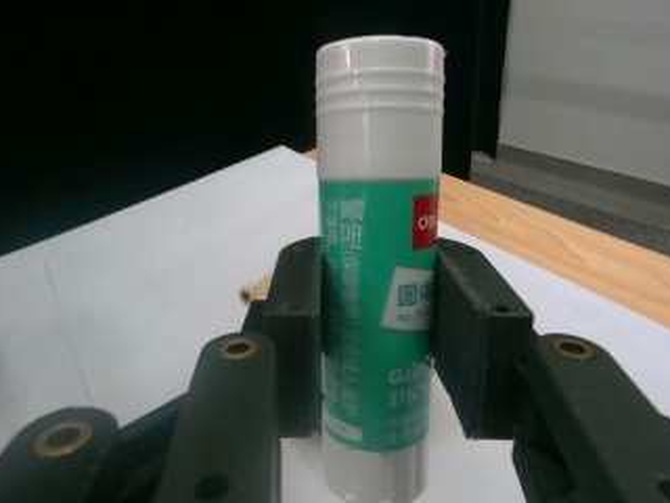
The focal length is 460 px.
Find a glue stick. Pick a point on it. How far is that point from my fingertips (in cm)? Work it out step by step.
Where the fingertips would meet: at (372, 277), depth ~ 11.2 cm
Glue stick: at (377, 72), depth ~ 8.3 cm
Forward = object depth - fingertip depth = 8.3 - 11.2 = -2.9 cm
Right of the fingertips ~ -0.1 cm
Down from the fingertips ~ -3.9 cm
Straight-line distance = sqrt(forward**2 + right**2 + down**2) = sqrt((-2.9)**2 + (-0.1)**2 + (-3.9)**2) = 4.9 cm
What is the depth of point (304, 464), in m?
0.233
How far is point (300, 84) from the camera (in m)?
0.836
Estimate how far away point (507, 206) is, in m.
0.437
